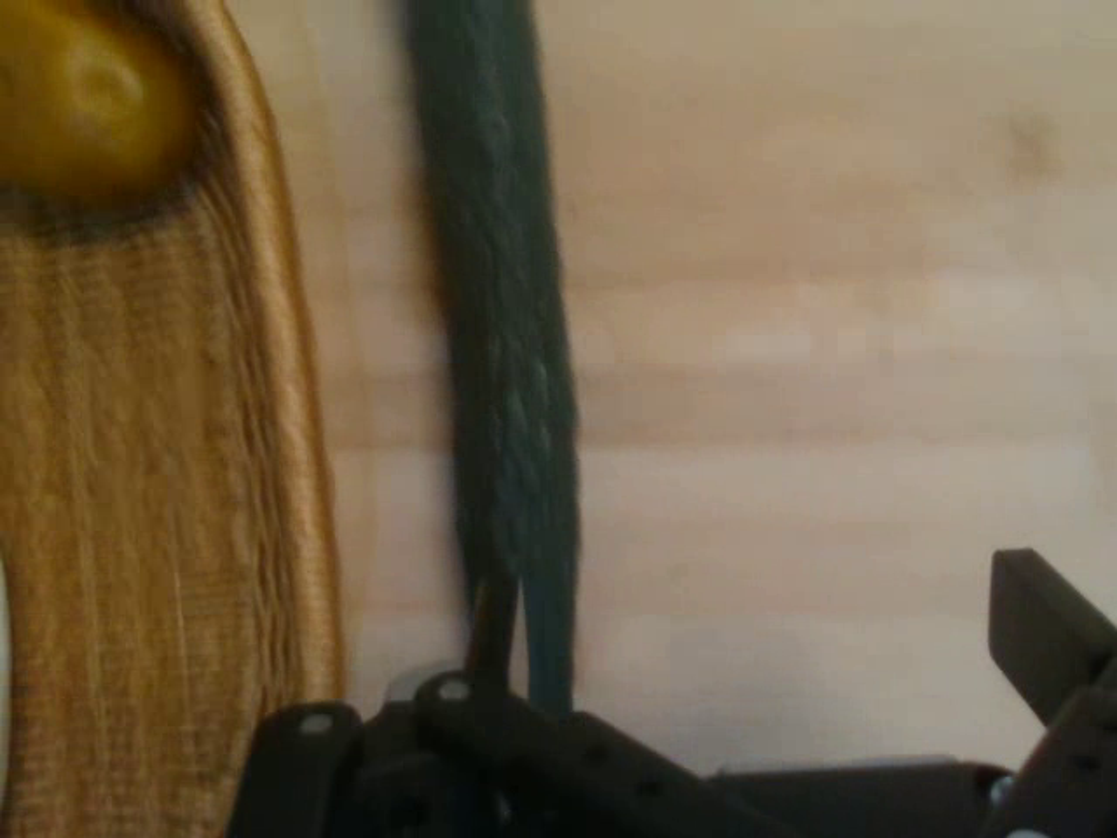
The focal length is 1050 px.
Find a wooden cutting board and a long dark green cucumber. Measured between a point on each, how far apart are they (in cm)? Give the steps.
Wooden cutting board: at (840, 210), depth ≈ 31.4 cm
Long dark green cucumber: at (475, 53), depth ≈ 32.2 cm
Gap in the image plane ≈ 11.9 cm
Depth gap = 32.2 - 31.4 = 0.8 cm
Straight-line distance = √(gap in the image plane² + depth gap²) = √(11.9² + 0.8²) = 11.9 cm
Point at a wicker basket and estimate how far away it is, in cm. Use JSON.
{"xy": [168, 542], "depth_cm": 31.5}
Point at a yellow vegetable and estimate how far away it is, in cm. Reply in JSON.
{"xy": [98, 96], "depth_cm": 29.5}
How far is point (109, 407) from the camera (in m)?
0.322
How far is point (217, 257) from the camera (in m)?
0.322
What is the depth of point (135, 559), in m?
0.316
